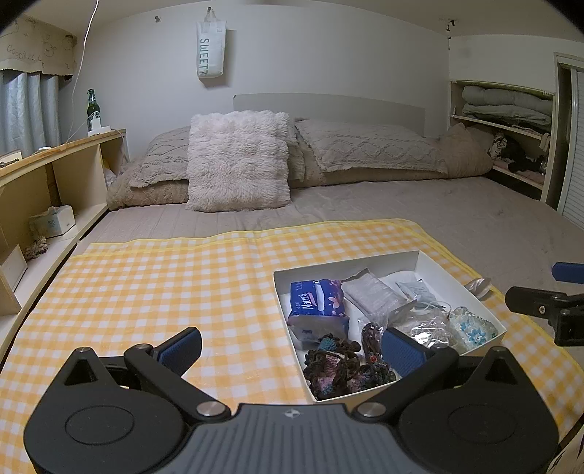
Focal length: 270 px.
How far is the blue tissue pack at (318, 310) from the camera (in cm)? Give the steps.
Real span ≈ 7.6 cm
Opposite edges: (289, 313), (344, 308)
Span in pixels = sqrt((344 - 289)^2 + (313 - 308)^2) = 55 px
Depth = focal length * real span / span in pixels = 270 * 7.6 / 55 = 37.3 cm
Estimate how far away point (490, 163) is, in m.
1.211
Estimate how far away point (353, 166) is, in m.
1.056
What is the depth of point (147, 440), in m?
0.044
